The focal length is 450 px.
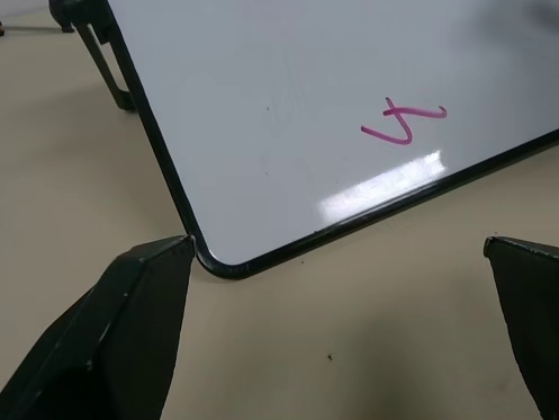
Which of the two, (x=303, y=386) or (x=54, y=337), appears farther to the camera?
(x=303, y=386)

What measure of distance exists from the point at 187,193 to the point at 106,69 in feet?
0.318

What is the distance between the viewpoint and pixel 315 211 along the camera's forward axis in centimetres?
16.6

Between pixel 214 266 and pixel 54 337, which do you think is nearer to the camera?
pixel 54 337

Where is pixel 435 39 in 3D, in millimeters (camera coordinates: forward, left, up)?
(191, -69, 75)

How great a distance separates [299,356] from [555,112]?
154 millimetres

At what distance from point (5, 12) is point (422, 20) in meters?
0.412

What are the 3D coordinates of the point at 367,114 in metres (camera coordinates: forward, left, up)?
(0.178, -0.036, 0.039)

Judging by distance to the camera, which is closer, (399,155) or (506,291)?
(506,291)

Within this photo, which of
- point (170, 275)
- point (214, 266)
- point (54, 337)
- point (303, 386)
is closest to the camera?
point (54, 337)

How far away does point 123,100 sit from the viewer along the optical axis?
0.823 feet

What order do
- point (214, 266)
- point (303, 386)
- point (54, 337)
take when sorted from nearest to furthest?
point (54, 337)
point (303, 386)
point (214, 266)

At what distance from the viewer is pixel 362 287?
14.9 centimetres

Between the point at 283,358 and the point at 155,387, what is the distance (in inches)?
2.34

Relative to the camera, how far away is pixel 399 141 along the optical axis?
0.176 meters

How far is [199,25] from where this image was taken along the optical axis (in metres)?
0.183

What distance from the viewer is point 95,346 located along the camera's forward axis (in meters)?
0.062

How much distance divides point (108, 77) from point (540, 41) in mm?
208

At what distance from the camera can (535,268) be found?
8.0cm

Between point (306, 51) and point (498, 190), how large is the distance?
0.097 m

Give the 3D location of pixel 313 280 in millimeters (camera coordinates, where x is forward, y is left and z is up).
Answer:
(154, -12, -25)

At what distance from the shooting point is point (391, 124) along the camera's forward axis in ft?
0.583

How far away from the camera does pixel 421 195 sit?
17.1 centimetres
